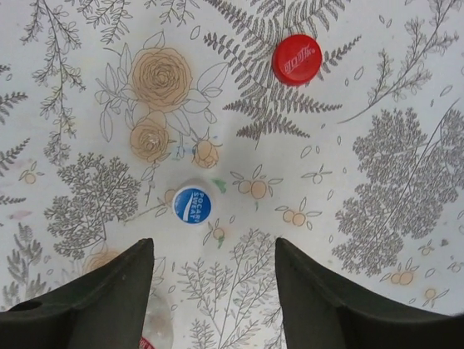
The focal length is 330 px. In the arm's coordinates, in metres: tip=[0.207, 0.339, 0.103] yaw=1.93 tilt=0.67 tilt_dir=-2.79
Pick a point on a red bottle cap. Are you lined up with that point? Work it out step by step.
Red bottle cap: pixel (296, 62)
Going straight down, the gripper lands at: (214, 206)
Error right in the picture: about 0.051 m
Error up in the picture: about 0.092 m
Picture right, in the arm's axes = (cos(yaw), sin(yaw)) = (cos(1.93), sin(1.93)) = (-0.352, 0.936)
Picture up, in the arm's axes = (-sin(yaw), cos(yaw)) = (-0.936, -0.352)
Move = error right * picture right + error up * picture up = 0.051 * (-0.352, 0.936) + 0.092 * (-0.936, -0.352) = (-0.104, 0.015) m
Target = tip + move = (0.207, 0.339) + (-0.104, 0.015) = (0.103, 0.354) m
Length of the move = sqrt((-0.104)^2 + 0.015^2) = 0.105 m
Lined up (within 0.02 m)? 0.105 >= 0.02, so no
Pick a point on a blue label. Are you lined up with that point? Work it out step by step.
Blue label: pixel (193, 206)
Going straight down, the gripper lands at: (214, 206)
Error right in the picture: about -0.014 m
Error up in the picture: about 0.003 m
Picture right, in the arm's axes = (cos(yaw), sin(yaw)) = (cos(1.93), sin(1.93)) = (-0.352, 0.936)
Picture up, in the arm's axes = (-sin(yaw), cos(yaw)) = (-0.936, -0.352)
Move = error right * picture right + error up * picture up = -0.014 * (-0.352, 0.936) + 0.003 * (-0.936, -0.352) = (0.002, -0.014) m
Target = tip + move = (0.207, 0.339) + (0.002, -0.014) = (0.209, 0.325) m
Length of the move = sqrt(0.002^2 + (-0.014)^2) = 0.014 m
Lined up (within 0.02 m)? 0.014 < 0.02, so yes
